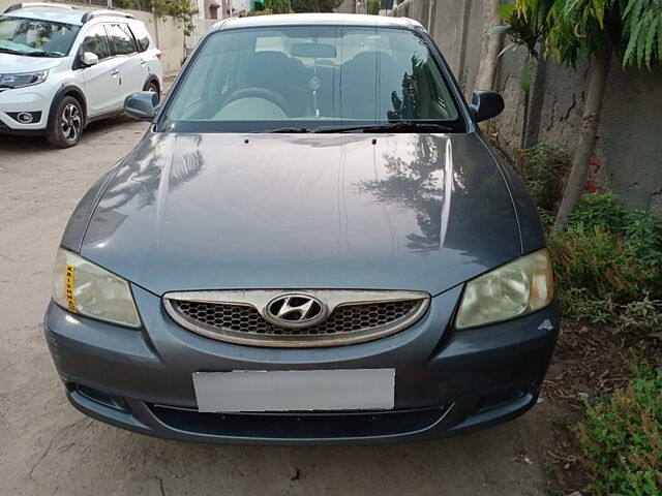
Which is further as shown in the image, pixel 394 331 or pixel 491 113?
pixel 491 113

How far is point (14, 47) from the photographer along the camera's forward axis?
682 cm

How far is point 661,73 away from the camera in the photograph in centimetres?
311

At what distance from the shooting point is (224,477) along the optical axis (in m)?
1.99

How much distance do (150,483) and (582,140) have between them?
283cm

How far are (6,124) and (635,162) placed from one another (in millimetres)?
6101

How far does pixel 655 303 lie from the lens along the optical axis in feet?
8.91

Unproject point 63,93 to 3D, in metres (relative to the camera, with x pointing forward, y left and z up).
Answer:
(6.61, 3.08, 1.78)

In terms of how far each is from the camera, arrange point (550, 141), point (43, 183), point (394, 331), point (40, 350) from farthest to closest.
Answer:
1. point (43, 183)
2. point (550, 141)
3. point (40, 350)
4. point (394, 331)

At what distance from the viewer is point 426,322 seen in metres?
1.61

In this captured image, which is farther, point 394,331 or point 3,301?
point 3,301

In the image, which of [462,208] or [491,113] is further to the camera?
[491,113]

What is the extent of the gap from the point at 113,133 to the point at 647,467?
7.90m

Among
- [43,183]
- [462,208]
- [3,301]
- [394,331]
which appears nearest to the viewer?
[394,331]

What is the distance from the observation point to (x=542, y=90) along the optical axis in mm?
4715

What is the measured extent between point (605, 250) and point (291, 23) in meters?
2.06

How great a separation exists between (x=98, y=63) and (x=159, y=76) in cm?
205

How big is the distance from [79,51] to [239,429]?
22.1 feet

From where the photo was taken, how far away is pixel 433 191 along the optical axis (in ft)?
6.69

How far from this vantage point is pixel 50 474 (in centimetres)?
200

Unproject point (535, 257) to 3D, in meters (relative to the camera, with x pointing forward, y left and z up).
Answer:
(1.79, -0.64, -0.03)

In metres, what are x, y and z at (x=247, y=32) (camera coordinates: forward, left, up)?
(3.15, 0.46, 1.18)

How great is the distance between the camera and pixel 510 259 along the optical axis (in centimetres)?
174
